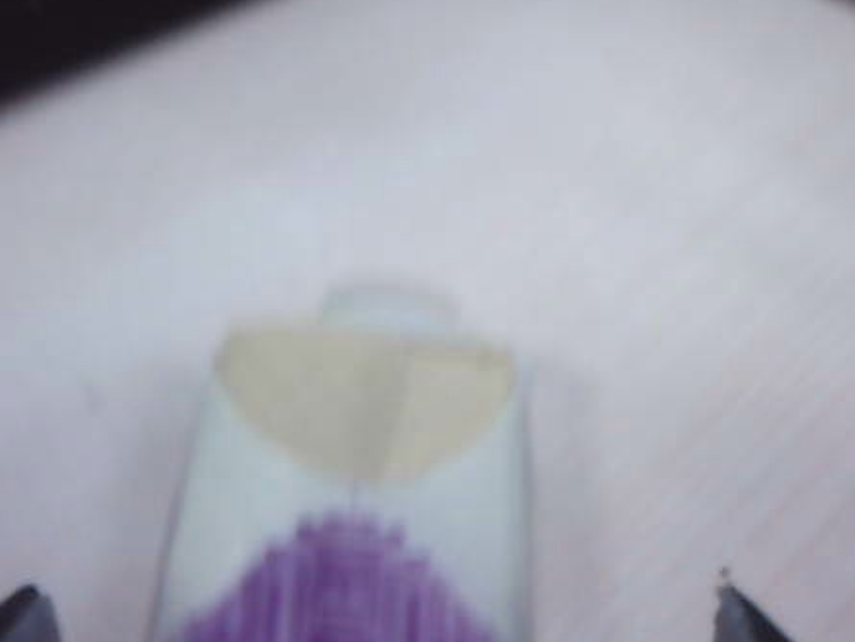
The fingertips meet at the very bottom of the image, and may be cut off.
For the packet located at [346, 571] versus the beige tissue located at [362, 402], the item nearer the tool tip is the packet.
